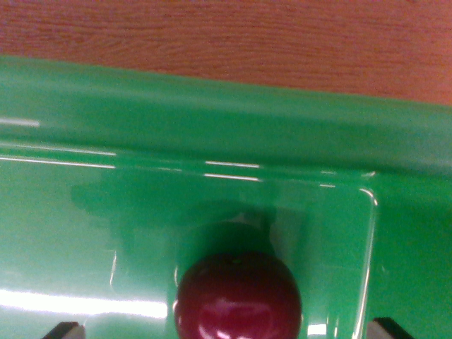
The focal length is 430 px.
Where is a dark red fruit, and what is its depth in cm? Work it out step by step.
Location: (244, 296)
Edge pixels: (177, 295), (299, 295)
Size in pixels = 299 - 177 = 122 px
Actual size ≈ 5.0 cm
Depth = focal length * actual size / size in pixels = 430 * 5.0 / 122 = 17.6 cm
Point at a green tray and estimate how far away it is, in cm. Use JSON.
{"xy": [123, 162], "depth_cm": 19.2}
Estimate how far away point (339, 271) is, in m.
0.214
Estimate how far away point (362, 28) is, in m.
0.199
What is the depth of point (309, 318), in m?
0.216
